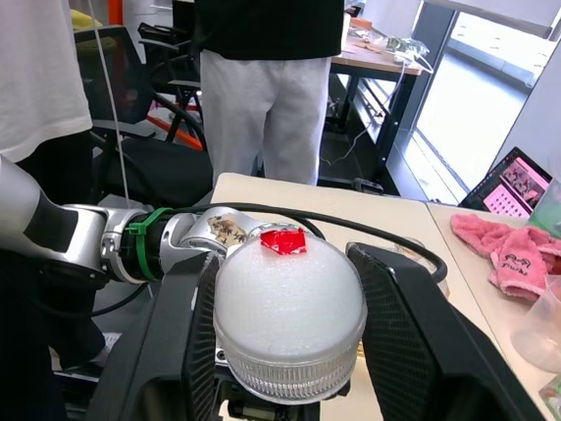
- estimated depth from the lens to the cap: 3in
